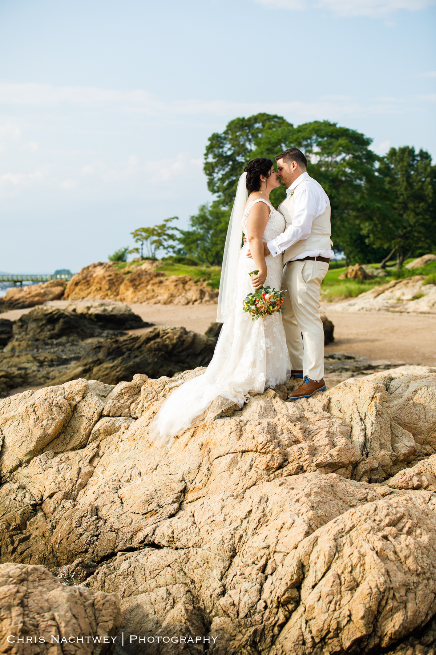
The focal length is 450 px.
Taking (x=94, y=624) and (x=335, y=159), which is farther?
(x=335, y=159)

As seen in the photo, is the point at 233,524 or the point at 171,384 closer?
the point at 233,524

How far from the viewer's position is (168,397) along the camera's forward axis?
502 centimetres

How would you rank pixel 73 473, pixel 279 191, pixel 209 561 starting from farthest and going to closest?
pixel 279 191
pixel 73 473
pixel 209 561

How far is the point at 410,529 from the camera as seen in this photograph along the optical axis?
308 cm

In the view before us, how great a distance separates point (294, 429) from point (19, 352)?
1577 centimetres

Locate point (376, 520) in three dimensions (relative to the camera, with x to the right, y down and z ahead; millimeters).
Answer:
(1088, 1320, 3096)

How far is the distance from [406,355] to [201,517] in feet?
41.0

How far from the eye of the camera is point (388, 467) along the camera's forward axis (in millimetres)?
4172

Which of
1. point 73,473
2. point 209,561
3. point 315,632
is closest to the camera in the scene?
point 315,632

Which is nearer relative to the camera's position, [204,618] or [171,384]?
[204,618]

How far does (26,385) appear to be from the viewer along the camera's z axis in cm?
1221

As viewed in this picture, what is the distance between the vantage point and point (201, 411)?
4535mm

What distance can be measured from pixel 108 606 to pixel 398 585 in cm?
187

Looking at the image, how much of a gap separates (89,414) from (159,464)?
136cm

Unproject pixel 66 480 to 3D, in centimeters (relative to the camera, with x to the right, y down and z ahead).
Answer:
(-159, 161, 475)

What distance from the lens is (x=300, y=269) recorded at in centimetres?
499

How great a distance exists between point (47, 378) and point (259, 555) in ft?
36.4

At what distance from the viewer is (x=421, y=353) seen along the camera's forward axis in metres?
14.5

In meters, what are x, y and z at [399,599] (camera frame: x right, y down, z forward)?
(1.10, 1.66, 2.75)

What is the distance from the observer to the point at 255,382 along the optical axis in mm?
4863

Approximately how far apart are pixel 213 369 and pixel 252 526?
6.36 ft

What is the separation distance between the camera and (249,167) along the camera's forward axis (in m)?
5.06
